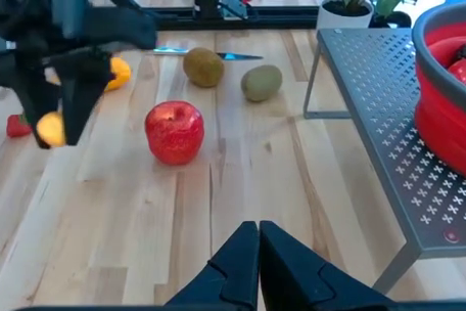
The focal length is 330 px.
Prompt: Wedging a spacer between the red apple and the strawberry at pixel (17, 128), should it be placed just left or right of the red apple in the image? Answer in JSON.
Response: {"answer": "left"}

Prompt: Starting above the strawberry at pixel (17, 128), does the gripper need to move left in the image to reach the red apple? Answer in JSON.
Response: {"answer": "no"}

